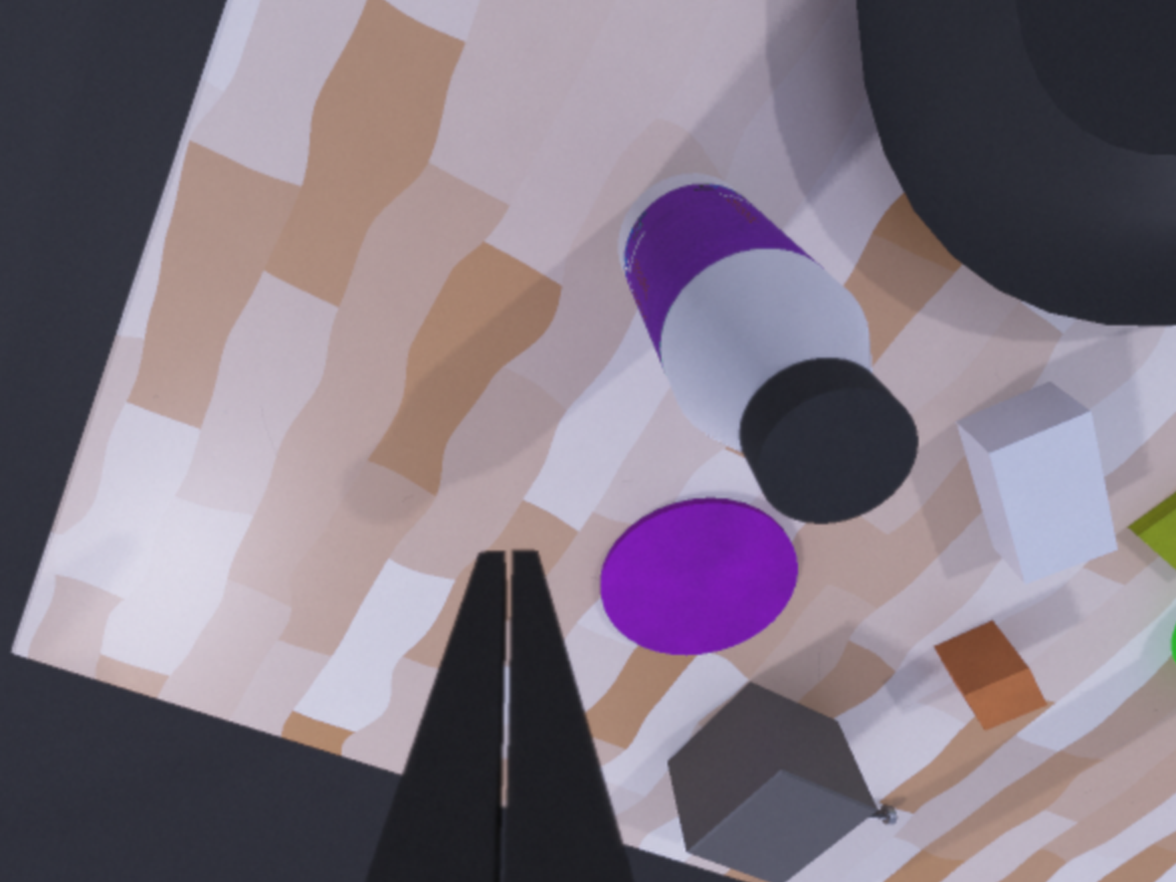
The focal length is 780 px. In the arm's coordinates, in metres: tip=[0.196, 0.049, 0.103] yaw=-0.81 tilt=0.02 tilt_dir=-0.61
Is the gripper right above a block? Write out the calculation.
Block: pixel (1040, 481)
Going straight down, the gripper lands at: (505, 218)
Offset right in the picture ~ 0.195 m
Offset up in the picture ~ -0.100 m
Picture right, in the arm's axes = (cos(yaw), sin(yaw)) = (cos(-0.81), sin(-0.81)) = (0.689, -0.724)
Picture up, in the arm's axes = (-sin(yaw), cos(yaw)) = (0.724, 0.689)
Move = offset right * picture right + offset up * picture up = 0.195 * (0.689, -0.724) + (-0.100) * (0.724, 0.689) = (0.062, -0.210) m
Goal = tip + move = (0.196, 0.049) + (0.062, -0.210) = (0.258, -0.161) m
Length of the move = sqrt(0.062**2 + (-0.210)**2) = 0.219 m
Lined up (within 0.02 m)? 0.219 >= 0.02, so no
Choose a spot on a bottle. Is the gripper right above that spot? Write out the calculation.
Bottle: pixel (764, 350)
Going straight down, the gripper lands at: (505, 218)
Offset right in the picture ~ 0.052 m
Offset up in the picture ~ 0.003 m
Picture right, in the arm's axes = (cos(yaw), sin(yaw)) = (cos(-0.81), sin(-0.81)) = (0.689, -0.724)
Picture up, in the arm's axes = (-sin(yaw), cos(yaw)) = (0.724, 0.689)
Move = offset right * picture right + offset up * picture up = 0.052 * (0.689, -0.724) + 0.003 * (0.724, 0.689) = (0.038, -0.036) m
Goal = tip + move = (0.196, 0.049) + (0.038, -0.036) = (0.234, 0.013) m
Length of the move = sqrt(0.038**2 + (-0.036)**2) = 0.052 m
Lined up (within 0.02 m)? 0.052 >= 0.02, so no
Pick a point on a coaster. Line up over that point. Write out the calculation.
Coaster: pixel (698, 577)
Going straight down, the gripper lands at: (505, 218)
Offset right in the picture ~ 0.075 m
Offset up in the picture ~ -0.156 m
Picture right, in the arm's axes = (cos(yaw), sin(yaw)) = (cos(-0.81), sin(-0.81)) = (0.689, -0.724)
Picture up, in the arm's axes = (-sin(yaw), cos(yaw)) = (0.724, 0.689)
Move = offset right * picture right + offset up * picture up = 0.075 * (0.689, -0.724) + (-0.156) * (0.724, 0.689) = (-0.061, -0.162) m
Goal = tip + move = (0.196, 0.049) + (-0.061, -0.162) = (0.135, -0.113) m
Length of the move = sqrt((-0.061)**2 + (-0.162)**2) = 0.173 m
Lined up to begin with (within 0.02 m)? 0.173 >= 0.02, so no
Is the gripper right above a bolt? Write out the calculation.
Bolt: pixel (885, 814)
Going straight down, the gripper lands at: (505, 218)
Offset right in the picture ~ 0.188 m
Offset up in the picture ~ -0.326 m
Picture right, in the arm's axes = (cos(yaw), sin(yaw)) = (cos(-0.81), sin(-0.81)) = (0.689, -0.724)
Picture up, in the arm's axes = (-sin(yaw), cos(yaw)) = (0.724, 0.689)
Move = offset right * picture right + offset up * picture up = 0.188 * (0.689, -0.724) + (-0.326) * (0.724, 0.689) = (-0.106, -0.361) m
Goal = tip + move = (0.196, 0.049) + (-0.106, -0.361) = (0.090, -0.312) m
Length of the move = sqrt((-0.106)**2 + (-0.361)**2) = 0.376 m
Lined up (within 0.02 m)? 0.376 >= 0.02, so no
